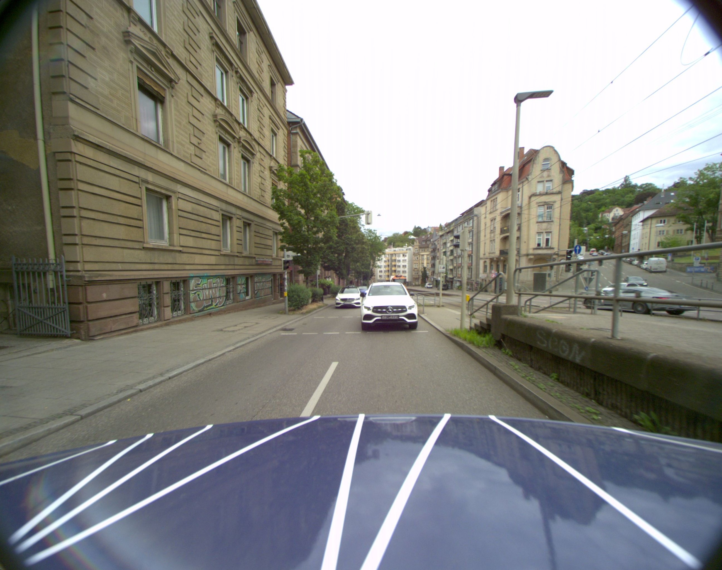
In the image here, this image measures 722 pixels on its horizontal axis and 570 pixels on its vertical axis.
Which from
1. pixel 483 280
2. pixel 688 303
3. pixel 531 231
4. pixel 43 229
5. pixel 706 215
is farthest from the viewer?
pixel 706 215

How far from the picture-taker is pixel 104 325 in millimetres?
6868

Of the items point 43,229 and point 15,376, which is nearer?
point 15,376

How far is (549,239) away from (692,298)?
33227 mm

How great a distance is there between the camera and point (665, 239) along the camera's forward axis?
6567 centimetres

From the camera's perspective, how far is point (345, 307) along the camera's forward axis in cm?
1659

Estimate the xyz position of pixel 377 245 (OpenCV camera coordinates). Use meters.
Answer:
(3.41, -9.74, 58.07)

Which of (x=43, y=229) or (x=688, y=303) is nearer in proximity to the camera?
(x=43, y=229)

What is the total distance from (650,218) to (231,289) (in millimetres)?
100819

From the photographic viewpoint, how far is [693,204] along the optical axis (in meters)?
59.5

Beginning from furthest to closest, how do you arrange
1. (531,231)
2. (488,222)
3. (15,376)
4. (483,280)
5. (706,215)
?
(706,215) > (483,280) > (488,222) > (531,231) > (15,376)

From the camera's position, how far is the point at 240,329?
923 centimetres

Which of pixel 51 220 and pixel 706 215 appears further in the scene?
pixel 706 215

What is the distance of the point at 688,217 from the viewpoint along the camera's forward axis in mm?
58984

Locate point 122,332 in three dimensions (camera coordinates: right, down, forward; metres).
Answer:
(-6.92, 1.29, 7.30)

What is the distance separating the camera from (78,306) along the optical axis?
630 centimetres

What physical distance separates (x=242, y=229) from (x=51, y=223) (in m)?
7.68

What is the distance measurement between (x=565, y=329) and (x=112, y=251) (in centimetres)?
1078

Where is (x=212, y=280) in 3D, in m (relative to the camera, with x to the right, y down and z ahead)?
(-6.76, -0.33, 11.43)

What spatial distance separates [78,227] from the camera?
20.5ft

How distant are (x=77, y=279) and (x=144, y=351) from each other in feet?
7.96

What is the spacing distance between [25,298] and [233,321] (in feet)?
18.5

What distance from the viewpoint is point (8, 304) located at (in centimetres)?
674
